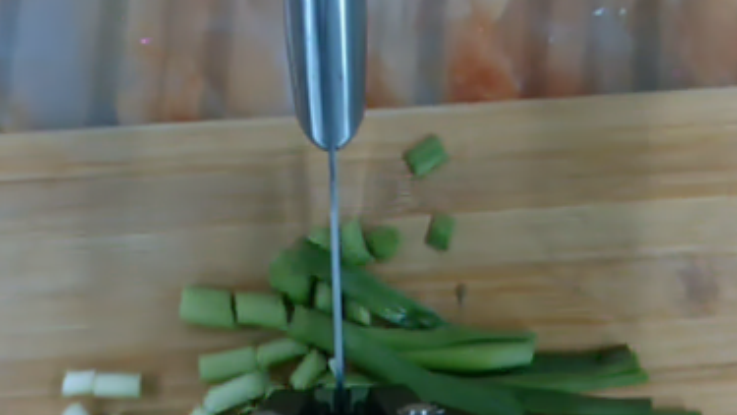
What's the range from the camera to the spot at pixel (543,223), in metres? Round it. 0.31 m, roughly.
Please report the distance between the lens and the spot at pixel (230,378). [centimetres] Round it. I'd say 30 cm.
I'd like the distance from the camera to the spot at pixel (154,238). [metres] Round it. Looks like 0.31 m.
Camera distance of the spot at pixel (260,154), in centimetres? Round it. 31 cm or so.
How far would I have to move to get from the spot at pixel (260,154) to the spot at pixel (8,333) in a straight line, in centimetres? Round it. Estimated: 10 cm.
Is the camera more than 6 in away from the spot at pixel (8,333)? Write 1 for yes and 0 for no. 1
